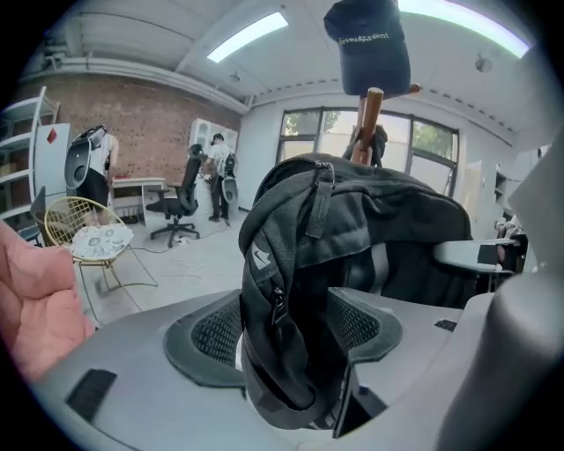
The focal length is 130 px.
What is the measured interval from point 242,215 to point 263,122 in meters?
2.17

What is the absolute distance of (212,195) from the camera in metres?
2.20

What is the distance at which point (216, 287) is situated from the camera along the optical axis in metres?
0.92

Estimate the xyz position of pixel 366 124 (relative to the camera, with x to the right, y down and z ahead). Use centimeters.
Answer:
(12.6, -15.6, 16.0)

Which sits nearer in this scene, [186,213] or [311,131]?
[186,213]

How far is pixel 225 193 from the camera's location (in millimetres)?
2233

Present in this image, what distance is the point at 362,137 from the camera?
0.17 metres

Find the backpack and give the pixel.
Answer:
(291,291)

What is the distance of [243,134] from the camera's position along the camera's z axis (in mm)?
2800

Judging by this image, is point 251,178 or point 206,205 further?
point 251,178

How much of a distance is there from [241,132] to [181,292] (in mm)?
3461

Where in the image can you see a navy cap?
[369, 44]

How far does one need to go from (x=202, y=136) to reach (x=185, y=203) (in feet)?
5.32

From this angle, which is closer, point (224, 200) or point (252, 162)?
point (224, 200)

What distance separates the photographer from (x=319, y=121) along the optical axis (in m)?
2.19

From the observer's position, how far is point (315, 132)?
2293 millimetres

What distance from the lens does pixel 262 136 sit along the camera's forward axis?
2654 mm

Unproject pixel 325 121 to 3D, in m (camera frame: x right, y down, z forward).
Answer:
(0.796, -2.050, 2.190)

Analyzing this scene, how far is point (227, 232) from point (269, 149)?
6.483 feet
